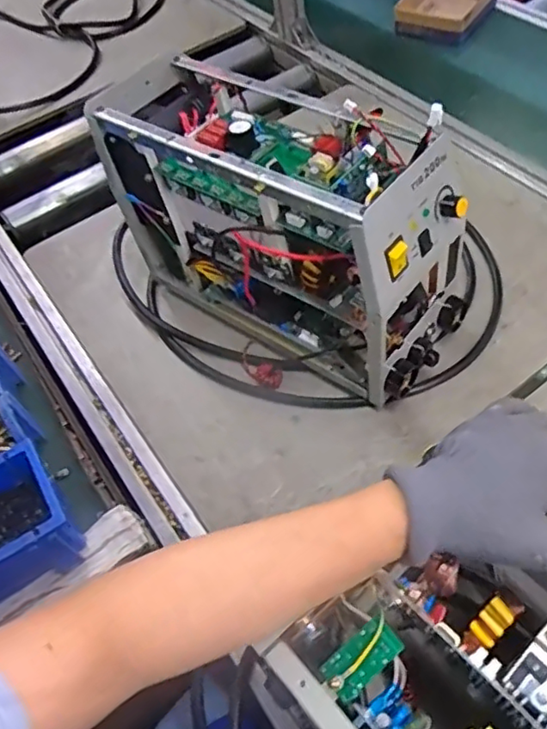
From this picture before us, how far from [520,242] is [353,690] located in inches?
22.74

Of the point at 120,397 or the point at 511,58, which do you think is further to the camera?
the point at 511,58

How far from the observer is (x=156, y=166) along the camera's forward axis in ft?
1.956

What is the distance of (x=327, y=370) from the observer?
629mm

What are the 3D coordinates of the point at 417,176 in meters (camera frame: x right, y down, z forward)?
(0.121, -0.151, 0.470)

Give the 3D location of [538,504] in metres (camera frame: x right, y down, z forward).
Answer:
(0.154, 0.081, 0.318)

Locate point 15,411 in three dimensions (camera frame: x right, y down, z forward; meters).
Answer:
(-0.242, 0.047, 0.590)

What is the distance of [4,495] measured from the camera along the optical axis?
1.826 ft

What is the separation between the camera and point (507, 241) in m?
0.720

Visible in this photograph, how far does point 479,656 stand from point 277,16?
1097 mm

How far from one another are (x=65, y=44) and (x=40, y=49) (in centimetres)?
5.2

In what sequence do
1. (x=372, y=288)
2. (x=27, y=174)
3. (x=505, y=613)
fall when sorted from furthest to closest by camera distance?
(x=27, y=174) > (x=372, y=288) > (x=505, y=613)

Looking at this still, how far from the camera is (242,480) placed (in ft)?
1.935

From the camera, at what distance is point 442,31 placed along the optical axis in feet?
3.309

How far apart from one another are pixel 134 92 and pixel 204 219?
0.142 m

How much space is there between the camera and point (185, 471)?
613mm

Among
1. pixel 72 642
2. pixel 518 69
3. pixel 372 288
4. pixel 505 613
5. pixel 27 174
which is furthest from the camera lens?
pixel 27 174

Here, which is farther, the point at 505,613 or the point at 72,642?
the point at 505,613

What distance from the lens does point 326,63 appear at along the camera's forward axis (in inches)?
41.04

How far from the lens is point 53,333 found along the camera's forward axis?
76.3 cm

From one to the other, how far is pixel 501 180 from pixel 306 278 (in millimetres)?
388

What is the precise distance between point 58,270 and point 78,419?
0.265 m
